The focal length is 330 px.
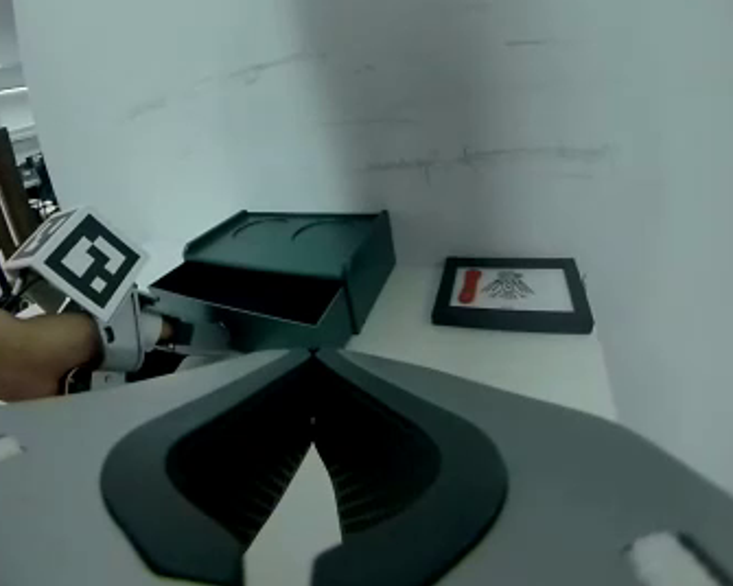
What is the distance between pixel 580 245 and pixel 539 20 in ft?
0.80

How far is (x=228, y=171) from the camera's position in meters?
0.46

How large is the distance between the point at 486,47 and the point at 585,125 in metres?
0.13

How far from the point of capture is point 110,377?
0.744ft

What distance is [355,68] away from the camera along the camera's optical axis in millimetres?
314

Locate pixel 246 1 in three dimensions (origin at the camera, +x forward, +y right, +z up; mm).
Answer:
(291, -148, 364)

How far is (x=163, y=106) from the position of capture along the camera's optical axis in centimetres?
43.1

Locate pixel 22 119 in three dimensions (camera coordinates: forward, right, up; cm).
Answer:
(276.4, -493.1, 212.5)

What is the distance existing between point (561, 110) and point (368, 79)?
0.21m

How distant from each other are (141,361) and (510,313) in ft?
1.09

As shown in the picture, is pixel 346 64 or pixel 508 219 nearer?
pixel 346 64

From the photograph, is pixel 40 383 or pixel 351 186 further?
pixel 351 186

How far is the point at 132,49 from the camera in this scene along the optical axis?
381 millimetres

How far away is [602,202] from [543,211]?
65 mm

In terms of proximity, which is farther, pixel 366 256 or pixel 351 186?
pixel 351 186

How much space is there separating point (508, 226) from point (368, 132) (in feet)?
0.65

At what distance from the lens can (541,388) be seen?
272 mm

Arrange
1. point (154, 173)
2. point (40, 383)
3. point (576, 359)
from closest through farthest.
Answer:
1. point (40, 383)
2. point (576, 359)
3. point (154, 173)

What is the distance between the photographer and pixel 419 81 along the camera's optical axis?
11.96 inches

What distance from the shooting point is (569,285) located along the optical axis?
335mm

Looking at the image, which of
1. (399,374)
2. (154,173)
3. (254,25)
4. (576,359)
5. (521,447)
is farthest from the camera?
(154,173)

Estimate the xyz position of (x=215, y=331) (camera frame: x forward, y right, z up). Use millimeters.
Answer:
(306, -143, -42)

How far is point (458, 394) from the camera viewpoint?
0.276 ft
